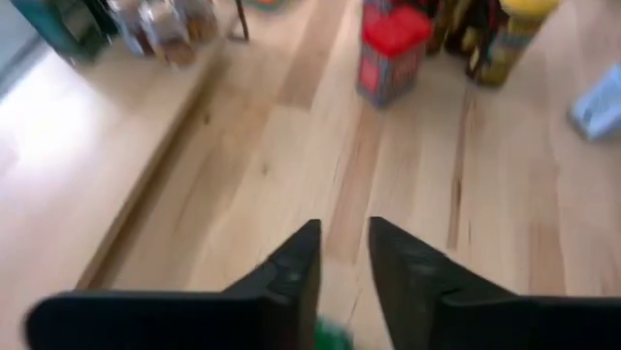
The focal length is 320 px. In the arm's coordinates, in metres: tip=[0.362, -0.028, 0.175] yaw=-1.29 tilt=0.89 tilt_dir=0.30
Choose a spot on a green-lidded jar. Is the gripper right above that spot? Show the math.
Green-lidded jar: at (72, 23)
Where the gripper would land: (332, 310)
Offset right in the picture ≈ -0.255 m
Offset up in the picture ≈ 0.257 m
Picture right, in the arm's axes = (cos(yaw), sin(yaw)) = (cos(-1.29), sin(-1.29)) = (0.277, -0.961)
Picture up, in the arm's axes = (-sin(yaw), cos(yaw)) = (0.961, 0.277)
Move = offset right × picture right + offset up × picture up = -0.255 × (0.277, -0.961) + 0.257 × (0.961, 0.277) = (0.176, 0.316) m
New position = tip + move = (0.362, -0.028) + (0.176, 0.316) = (0.538, 0.288) m
Distance to move = √(0.176² + 0.316²) = 0.362 m
Lined up (within 0.02 m)? 0.362 ≥ 0.02, so no
